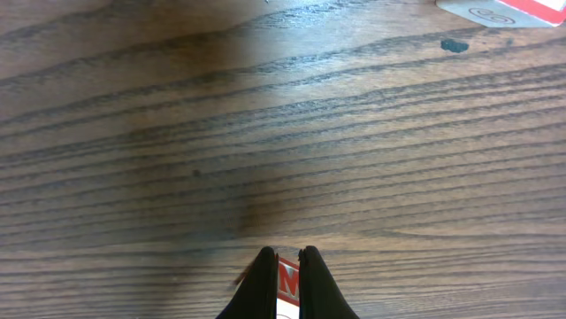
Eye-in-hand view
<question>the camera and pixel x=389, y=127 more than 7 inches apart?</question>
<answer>no</answer>
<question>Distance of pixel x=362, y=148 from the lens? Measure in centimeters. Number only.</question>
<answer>14.0</answer>
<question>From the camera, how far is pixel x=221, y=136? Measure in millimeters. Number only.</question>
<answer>128</answer>
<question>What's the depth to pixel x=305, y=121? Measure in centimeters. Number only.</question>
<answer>13.1</answer>
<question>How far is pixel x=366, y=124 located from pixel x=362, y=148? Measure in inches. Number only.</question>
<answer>0.5</answer>
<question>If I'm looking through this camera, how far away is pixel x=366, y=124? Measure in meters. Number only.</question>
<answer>0.135</answer>
